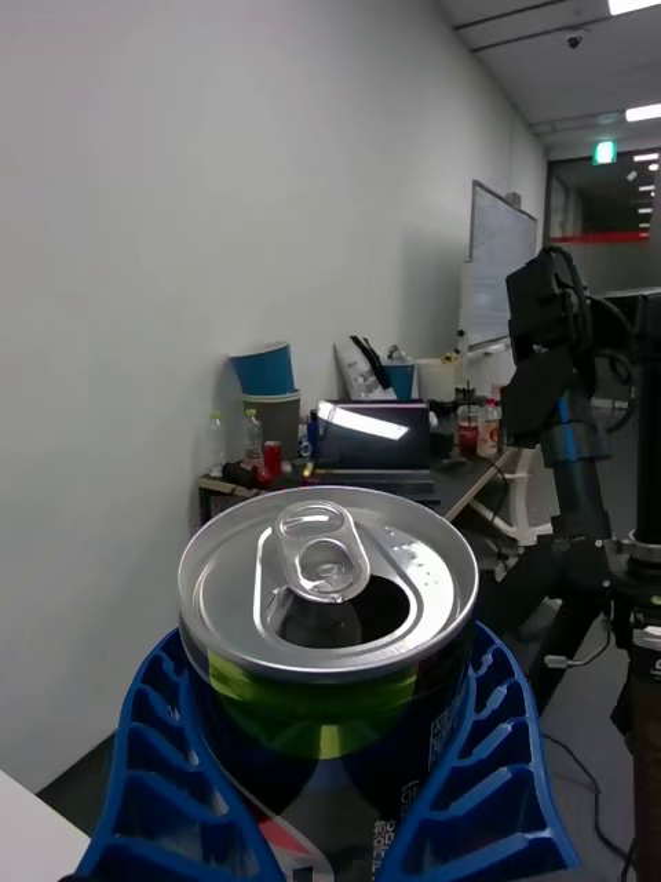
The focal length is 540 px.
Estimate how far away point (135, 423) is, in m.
1.49
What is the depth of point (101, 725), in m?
1.49
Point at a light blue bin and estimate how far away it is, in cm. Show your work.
Location: (271, 368)
Edge pixels: (238, 374), (291, 367)
Apparent span = √((291 − 238)² + (374 − 367)²) = 53 px
Real span ≈ 17.4 cm
Depth = focal length × real span / apparent span = 540 × 17.4 / 53 = 177.3 cm
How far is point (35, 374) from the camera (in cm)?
122.2
